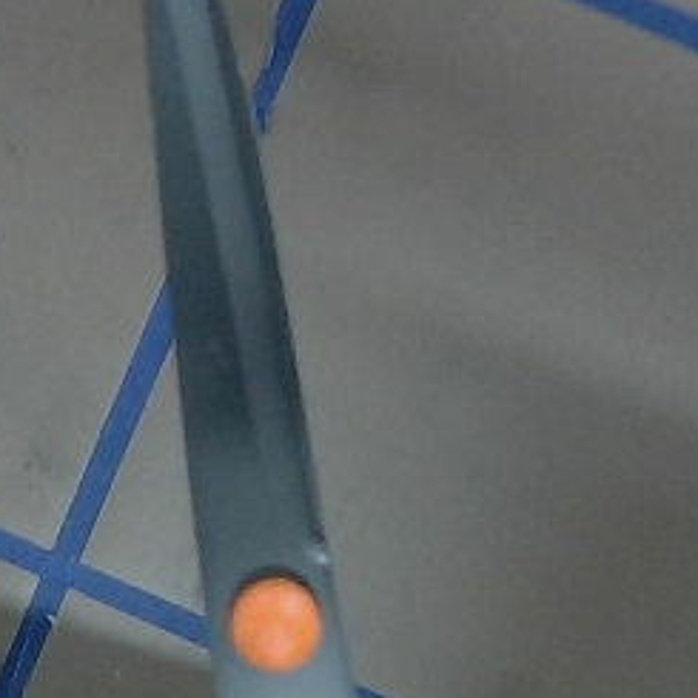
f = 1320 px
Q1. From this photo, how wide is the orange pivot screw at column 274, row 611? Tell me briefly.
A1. The orange pivot screw at column 274, row 611: about 1.0cm.

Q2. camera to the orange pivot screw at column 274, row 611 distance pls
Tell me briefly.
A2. Close to 14.4cm.

